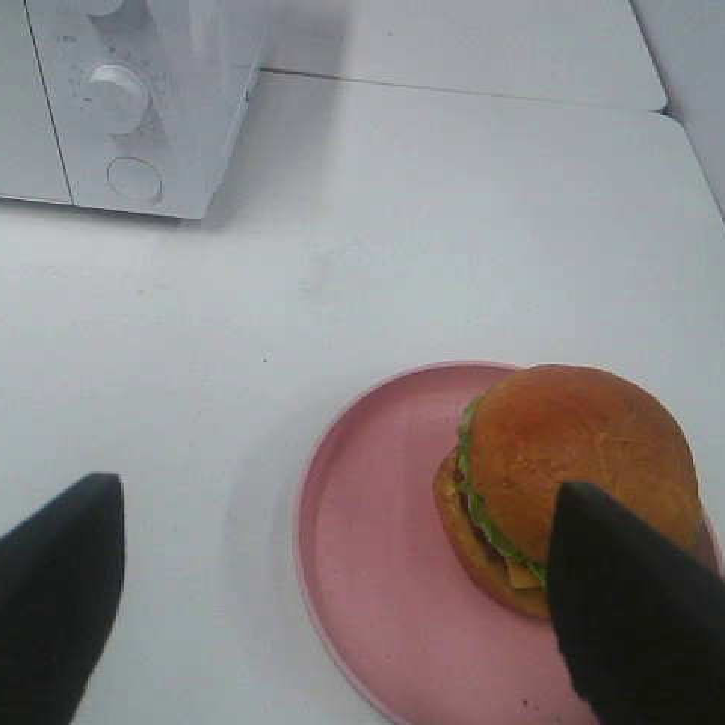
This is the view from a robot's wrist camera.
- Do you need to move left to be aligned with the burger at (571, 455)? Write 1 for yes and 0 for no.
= 0
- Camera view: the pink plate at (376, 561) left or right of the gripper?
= right
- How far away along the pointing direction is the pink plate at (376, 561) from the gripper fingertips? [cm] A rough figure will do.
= 20
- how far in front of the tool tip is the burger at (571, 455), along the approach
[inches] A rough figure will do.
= 7
